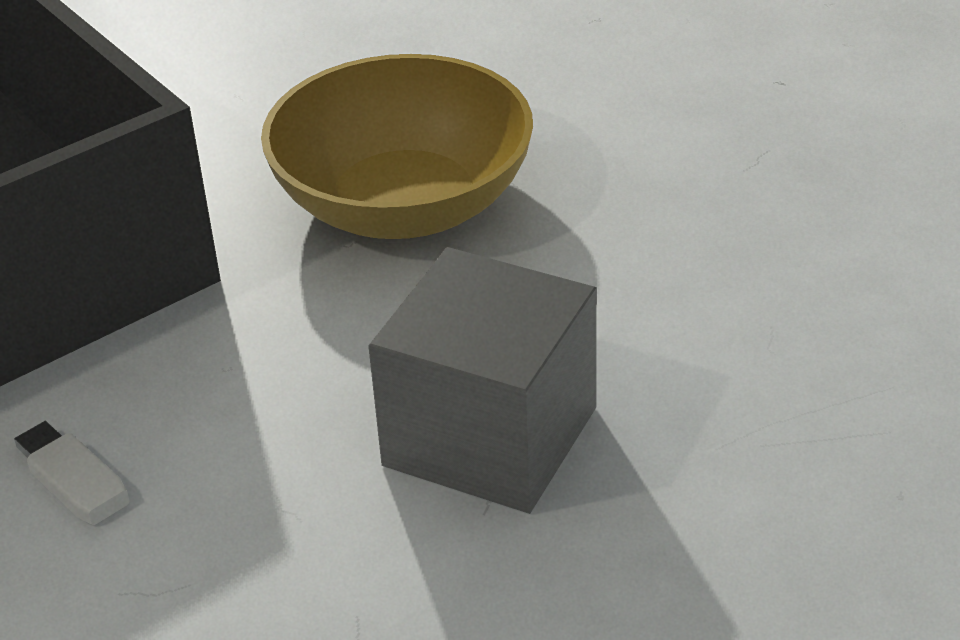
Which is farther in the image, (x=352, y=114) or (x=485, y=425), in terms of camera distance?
(x=352, y=114)

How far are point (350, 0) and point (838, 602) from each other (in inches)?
15.43

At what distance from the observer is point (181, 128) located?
578mm

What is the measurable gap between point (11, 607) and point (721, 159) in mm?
318

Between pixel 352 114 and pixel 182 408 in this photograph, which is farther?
pixel 352 114

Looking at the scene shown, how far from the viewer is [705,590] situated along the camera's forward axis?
19.86 inches

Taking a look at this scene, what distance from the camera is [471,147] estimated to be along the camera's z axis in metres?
0.668

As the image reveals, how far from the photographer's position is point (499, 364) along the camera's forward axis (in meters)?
0.506

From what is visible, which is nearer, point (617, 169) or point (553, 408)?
point (553, 408)

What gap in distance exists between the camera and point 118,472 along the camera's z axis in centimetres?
55.2

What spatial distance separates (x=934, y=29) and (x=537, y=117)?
0.180 meters

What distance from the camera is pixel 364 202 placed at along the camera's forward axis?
23.68 inches

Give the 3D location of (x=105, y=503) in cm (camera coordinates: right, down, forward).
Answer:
(-11.6, 5.7, 53.2)

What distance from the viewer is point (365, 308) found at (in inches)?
23.99

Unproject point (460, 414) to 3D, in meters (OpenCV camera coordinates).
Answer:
(-0.006, 0.028, 0.516)

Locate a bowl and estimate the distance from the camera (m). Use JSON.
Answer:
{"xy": [398, 143], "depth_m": 0.677}

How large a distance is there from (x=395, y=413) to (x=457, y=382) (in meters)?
0.031

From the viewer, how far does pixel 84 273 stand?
0.584 metres
